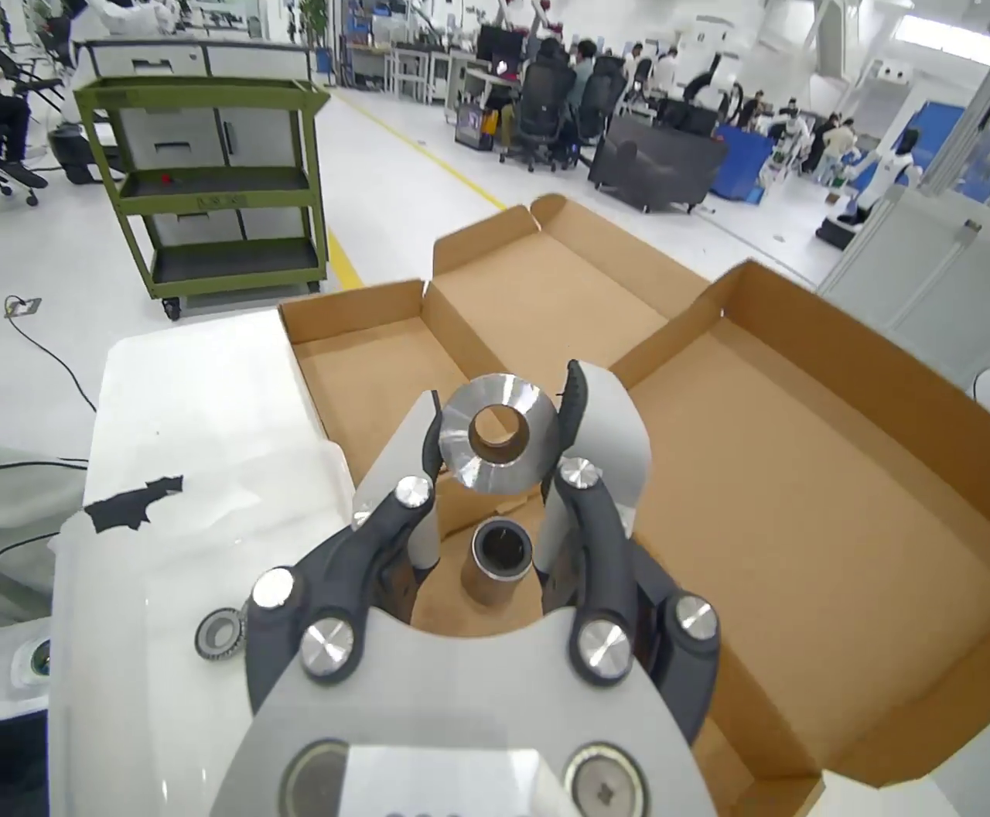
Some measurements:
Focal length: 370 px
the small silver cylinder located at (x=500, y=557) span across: 4.6 cm
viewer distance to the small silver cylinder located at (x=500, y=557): 30.1 cm
